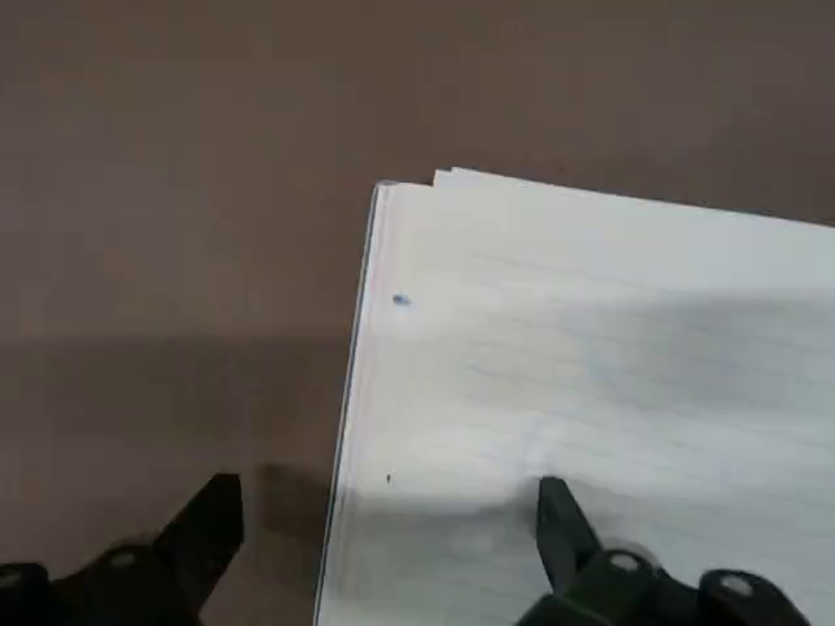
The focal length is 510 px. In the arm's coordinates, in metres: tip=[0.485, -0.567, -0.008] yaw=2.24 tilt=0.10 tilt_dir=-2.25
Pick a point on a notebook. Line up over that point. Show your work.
Notebook: at (633, 348)
Spot straight below the gripper: (393, 484)
Error right in the image: about 0.068 m
Error up in the image: about 0.043 m
Image right, in the arm's axes = (cos(yaw), sin(yaw)) = (cos(2.24), sin(2.24)) = (-0.620, 0.784)
Image up, in the arm's axes = (-sin(yaw), cos(yaw)) = (-0.784, -0.620)
Move = error right * image right + error up * image up = 0.068 * (-0.620, 0.784) + 0.043 * (-0.784, -0.620) = (-0.076, 0.027) m
Target = tip + move = (0.485, -0.567) + (-0.076, 0.027) = (0.409, -0.540) m
Distance to move = sqrt((-0.076)^2 + 0.027^2) = 0.081 m
Lined up before the move (within 0.02 m)? 0.081 >= 0.02, so no
